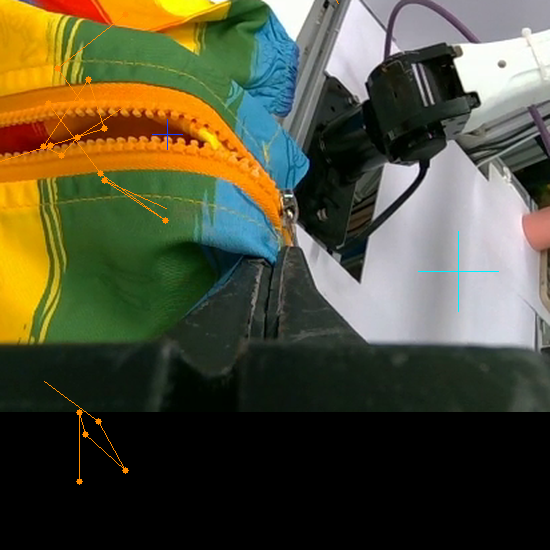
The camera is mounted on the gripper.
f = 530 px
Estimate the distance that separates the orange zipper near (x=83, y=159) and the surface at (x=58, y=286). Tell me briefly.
Roughly 3.6 cm in a straight line.
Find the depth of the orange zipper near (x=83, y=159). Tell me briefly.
About 14.1 cm from the camera.
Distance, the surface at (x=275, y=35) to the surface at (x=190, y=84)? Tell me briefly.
That's roughly 37.0 cm.
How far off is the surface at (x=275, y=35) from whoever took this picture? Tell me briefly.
49.3 cm or so.
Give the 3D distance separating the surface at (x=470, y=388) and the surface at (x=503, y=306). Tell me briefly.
approx 74.8 cm
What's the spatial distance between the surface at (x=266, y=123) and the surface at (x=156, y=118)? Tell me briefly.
Roughly 3.8 cm.
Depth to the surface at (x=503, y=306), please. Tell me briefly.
Close to 70.5 cm.
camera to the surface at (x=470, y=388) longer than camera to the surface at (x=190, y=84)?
no
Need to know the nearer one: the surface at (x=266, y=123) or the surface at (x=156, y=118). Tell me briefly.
That would be the surface at (x=156, y=118).
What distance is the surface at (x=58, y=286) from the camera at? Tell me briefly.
Approximately 14.5 cm.
